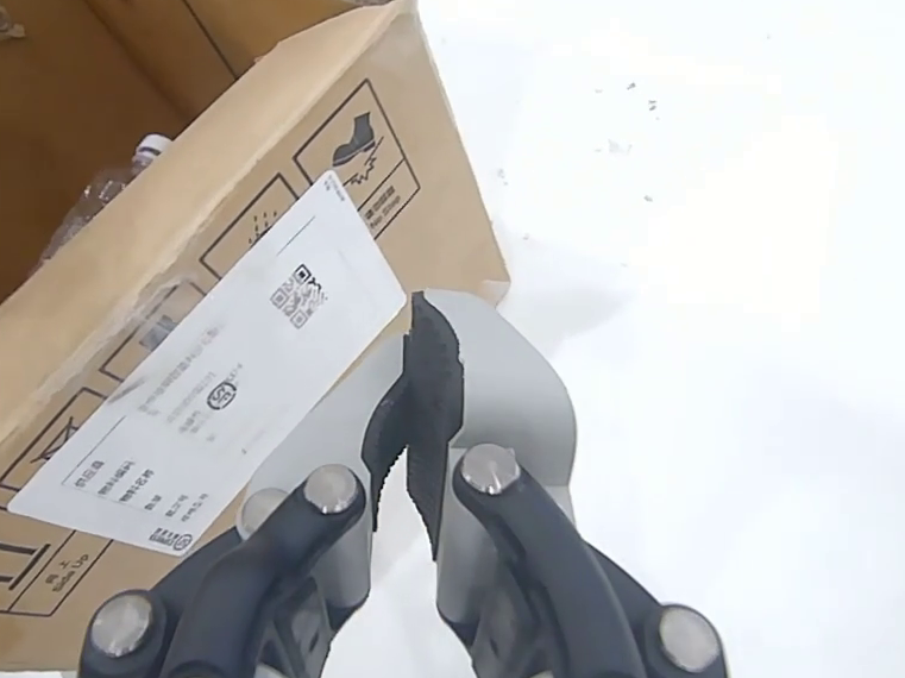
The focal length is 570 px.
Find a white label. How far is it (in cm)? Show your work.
Location: (182, 437)
Endpoints: (91, 533), (370, 235)
Size in the image = √((370 - 91)² + (533 - 235)²) = 408 px
Real size ≈ 12.6 cm
Distance = focal length × real size / size in the image = 570 × 12.6 / 408 = 17.6 cm
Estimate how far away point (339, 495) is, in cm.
8.9
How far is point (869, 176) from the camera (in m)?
0.25
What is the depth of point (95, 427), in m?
0.15
